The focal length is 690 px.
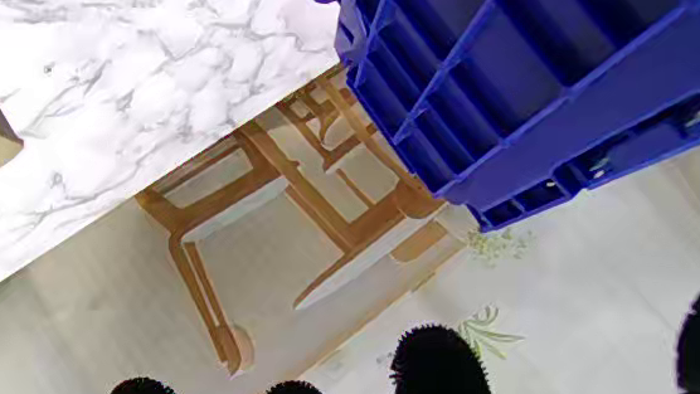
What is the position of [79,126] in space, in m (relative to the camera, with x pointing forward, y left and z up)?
(0.323, 0.129, 0.033)

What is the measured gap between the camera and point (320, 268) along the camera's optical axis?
69.8 cm

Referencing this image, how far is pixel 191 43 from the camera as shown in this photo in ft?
1.071

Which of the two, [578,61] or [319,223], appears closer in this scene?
[578,61]

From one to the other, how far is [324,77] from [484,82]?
579mm

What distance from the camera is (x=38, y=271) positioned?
612mm

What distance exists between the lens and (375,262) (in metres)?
0.706

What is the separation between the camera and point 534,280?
71.9cm

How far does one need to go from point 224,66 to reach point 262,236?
34.6 centimetres

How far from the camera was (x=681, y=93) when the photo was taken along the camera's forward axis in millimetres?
142

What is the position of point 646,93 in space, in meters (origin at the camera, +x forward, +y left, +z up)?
(0.150, -0.061, 0.021)

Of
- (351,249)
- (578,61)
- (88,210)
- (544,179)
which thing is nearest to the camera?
(578,61)

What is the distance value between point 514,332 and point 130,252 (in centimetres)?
38.8

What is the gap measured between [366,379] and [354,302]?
8.0 cm

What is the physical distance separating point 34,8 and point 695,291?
0.743 meters

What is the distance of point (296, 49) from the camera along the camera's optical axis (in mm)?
432

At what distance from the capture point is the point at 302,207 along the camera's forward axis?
72.3cm

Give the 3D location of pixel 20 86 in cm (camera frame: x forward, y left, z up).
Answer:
(25.8, 12.5, 4.2)

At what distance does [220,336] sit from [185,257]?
9.0cm

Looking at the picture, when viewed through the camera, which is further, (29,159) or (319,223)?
(319,223)

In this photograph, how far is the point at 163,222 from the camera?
0.689 m

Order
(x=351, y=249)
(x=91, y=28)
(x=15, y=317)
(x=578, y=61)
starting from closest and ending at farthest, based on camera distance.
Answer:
(x=578, y=61), (x=91, y=28), (x=15, y=317), (x=351, y=249)
